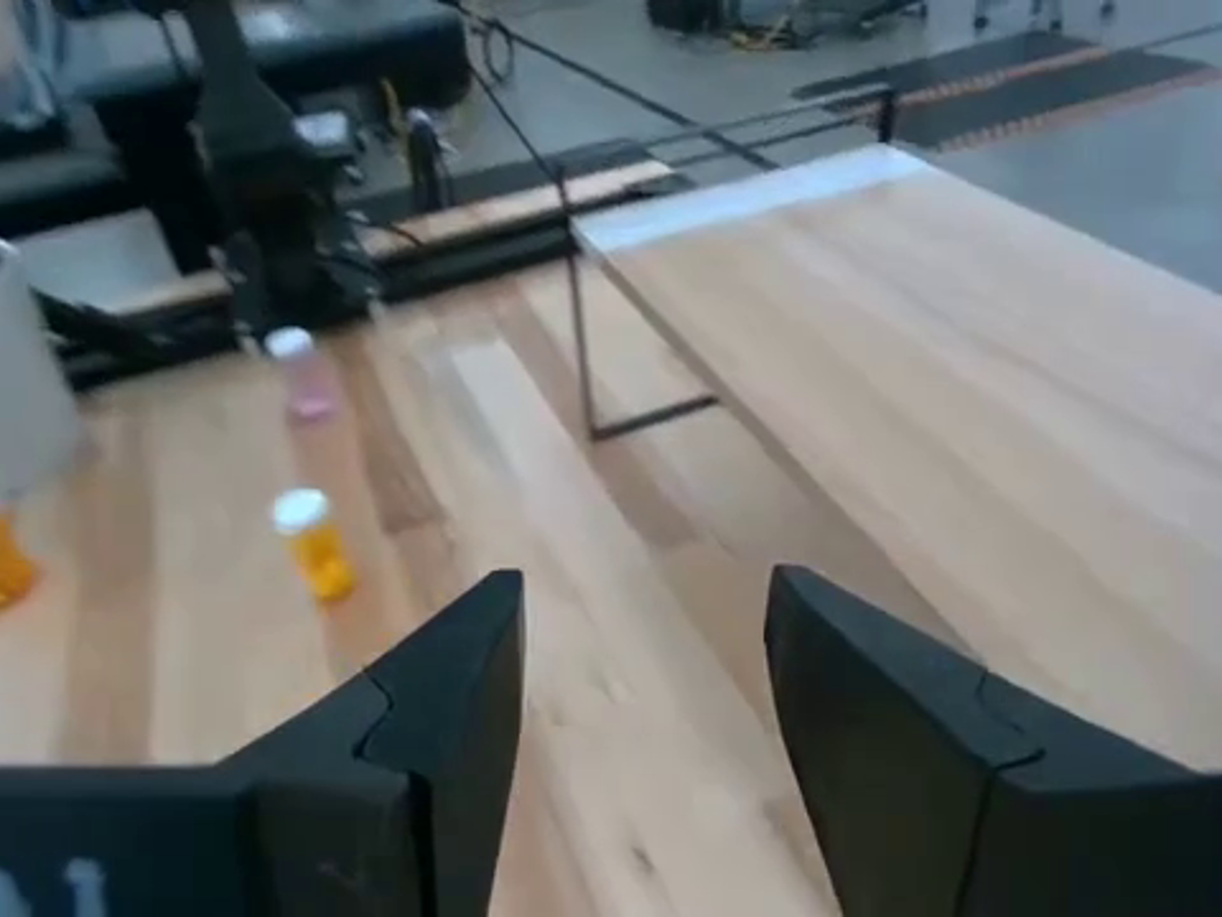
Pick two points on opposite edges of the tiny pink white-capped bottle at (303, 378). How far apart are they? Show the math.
Real size: about 6.6 cm
Edge pixels: (285, 329), (317, 415)
Size in the image = sqrt((317 - 285)^2 + (415 - 329)^2) = 92 px
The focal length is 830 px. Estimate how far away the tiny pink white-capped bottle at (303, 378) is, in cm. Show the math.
Distance = focal length * real size / size in the image = 830 * 6.6 / 92 = 59.5 cm
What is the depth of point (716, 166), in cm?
324.9
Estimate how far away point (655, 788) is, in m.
0.34
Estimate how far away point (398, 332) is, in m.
0.68
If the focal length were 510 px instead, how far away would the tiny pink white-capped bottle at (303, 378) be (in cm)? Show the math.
Distance = focal length * real size / size in the image = 510 * 6.6 / 92 = 36.6 cm
